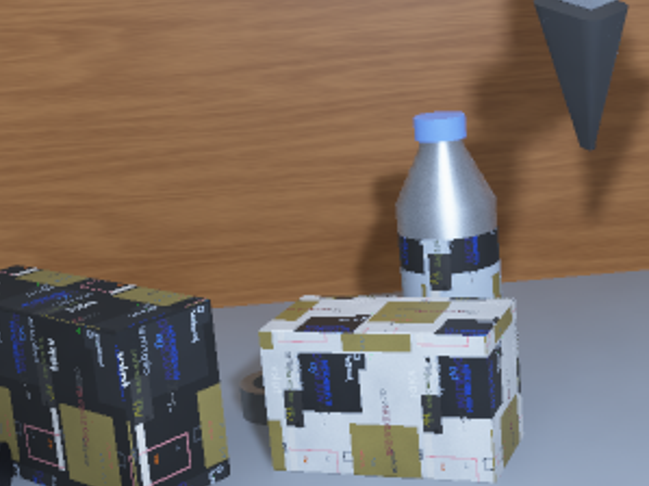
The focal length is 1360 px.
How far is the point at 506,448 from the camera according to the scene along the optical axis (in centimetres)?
70.2

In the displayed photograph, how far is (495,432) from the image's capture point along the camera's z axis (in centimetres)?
68.1

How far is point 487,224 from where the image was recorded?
78.0 cm

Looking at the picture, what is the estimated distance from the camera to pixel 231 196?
107.5cm

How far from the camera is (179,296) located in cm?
71.3

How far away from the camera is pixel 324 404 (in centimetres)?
70.5

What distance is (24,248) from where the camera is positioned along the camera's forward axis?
108.7 cm

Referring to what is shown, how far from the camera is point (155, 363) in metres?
0.680

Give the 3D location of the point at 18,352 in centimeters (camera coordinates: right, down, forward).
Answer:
(-16.0, 5.7, 72.3)

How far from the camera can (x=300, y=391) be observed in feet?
2.323
